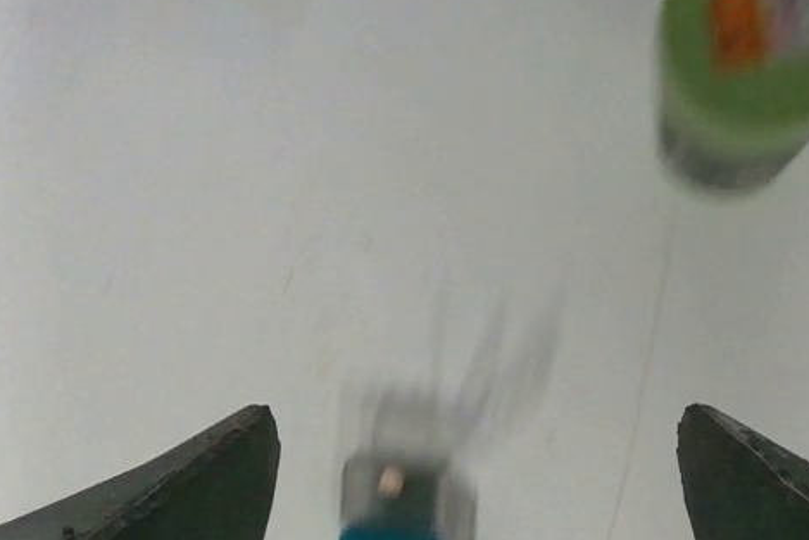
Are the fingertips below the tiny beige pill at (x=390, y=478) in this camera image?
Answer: No
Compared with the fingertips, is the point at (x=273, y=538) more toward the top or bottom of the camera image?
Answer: Bottom
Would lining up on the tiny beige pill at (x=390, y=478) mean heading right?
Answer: No
